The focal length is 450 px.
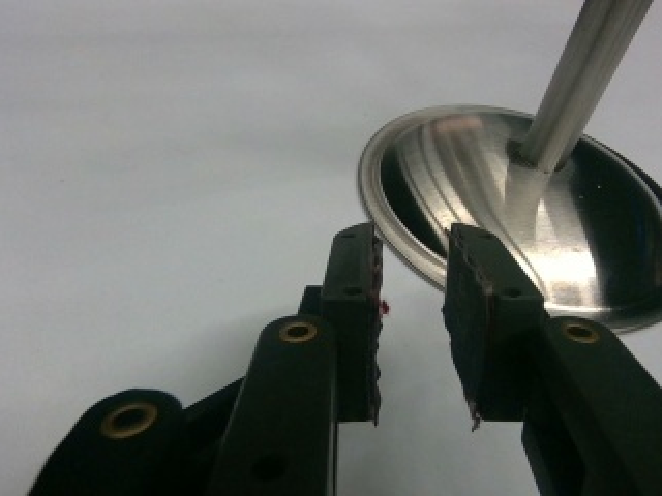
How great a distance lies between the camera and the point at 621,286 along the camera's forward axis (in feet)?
0.514

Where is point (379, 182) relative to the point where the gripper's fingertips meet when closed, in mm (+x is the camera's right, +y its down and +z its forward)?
(1, -29, 76)

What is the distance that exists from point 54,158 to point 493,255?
177 millimetres

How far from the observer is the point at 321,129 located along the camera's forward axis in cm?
21.8

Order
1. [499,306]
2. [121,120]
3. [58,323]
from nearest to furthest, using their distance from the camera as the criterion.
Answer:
[499,306]
[58,323]
[121,120]

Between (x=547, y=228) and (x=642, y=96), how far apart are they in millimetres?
187

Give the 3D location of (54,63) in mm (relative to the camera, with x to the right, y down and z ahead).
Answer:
(-140, -94, 240)

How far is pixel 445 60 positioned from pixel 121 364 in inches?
10.17

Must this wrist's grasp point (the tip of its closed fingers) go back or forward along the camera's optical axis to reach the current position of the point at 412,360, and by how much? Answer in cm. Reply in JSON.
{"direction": "forward", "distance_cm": 2.4}

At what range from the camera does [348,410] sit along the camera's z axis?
0.259ft

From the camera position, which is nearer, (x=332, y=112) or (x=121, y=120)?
(x=121, y=120)

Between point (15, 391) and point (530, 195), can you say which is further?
point (530, 195)

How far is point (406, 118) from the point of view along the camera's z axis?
0.227 meters

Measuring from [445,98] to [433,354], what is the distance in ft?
0.553

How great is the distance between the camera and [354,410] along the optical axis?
7.9 cm

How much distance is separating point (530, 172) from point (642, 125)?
0.438 ft

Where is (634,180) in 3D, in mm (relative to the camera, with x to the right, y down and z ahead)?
(139, -31, 193)

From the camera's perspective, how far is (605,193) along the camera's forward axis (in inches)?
7.33

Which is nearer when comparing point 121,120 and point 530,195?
point 530,195

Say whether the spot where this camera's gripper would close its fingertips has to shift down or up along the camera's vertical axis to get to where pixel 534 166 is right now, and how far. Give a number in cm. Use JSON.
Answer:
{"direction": "up", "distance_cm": 3.6}

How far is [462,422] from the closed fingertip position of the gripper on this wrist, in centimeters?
5.1

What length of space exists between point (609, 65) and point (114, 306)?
7.05 inches

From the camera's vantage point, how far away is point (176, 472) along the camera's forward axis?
58mm

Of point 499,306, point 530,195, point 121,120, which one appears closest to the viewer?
point 499,306

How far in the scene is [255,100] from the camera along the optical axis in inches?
9.12

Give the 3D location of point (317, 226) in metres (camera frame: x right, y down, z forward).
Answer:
(-0.005, -0.008, 0.172)

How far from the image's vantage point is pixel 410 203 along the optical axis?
17.9 cm
